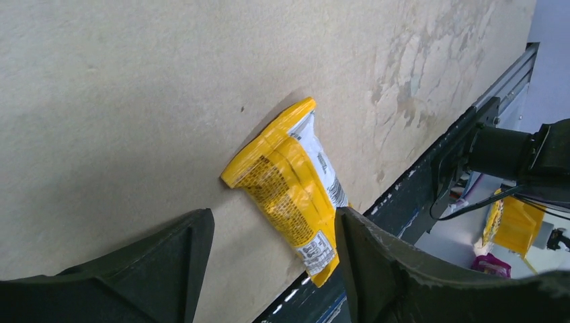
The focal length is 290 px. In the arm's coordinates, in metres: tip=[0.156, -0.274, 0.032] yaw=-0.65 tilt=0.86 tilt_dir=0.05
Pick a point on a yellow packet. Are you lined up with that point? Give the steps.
Yellow packet: at (279, 168)
Going straight down, the gripper lands at: (257, 203)
Error right in the image ≈ 0.011 m
Error up in the image ≈ 0.020 m
Image right, in the arm's axes = (cos(yaw), sin(yaw)) = (cos(-0.65), sin(-0.65)) = (0.796, -0.605)
Image up, in the arm's axes = (-sin(yaw), cos(yaw)) = (0.605, 0.796)
Move = error right × image right + error up × image up = 0.011 × (0.796, -0.605) + 0.020 × (0.605, 0.796) = (0.021, 0.009) m
Goal = tip + move = (0.156, -0.274) + (0.021, 0.009) = (0.177, -0.265) m
Length of the move = √(0.021² + 0.009²) = 0.023 m
Lined up (within 0.02 m)? 0.023 ≥ 0.02, so no
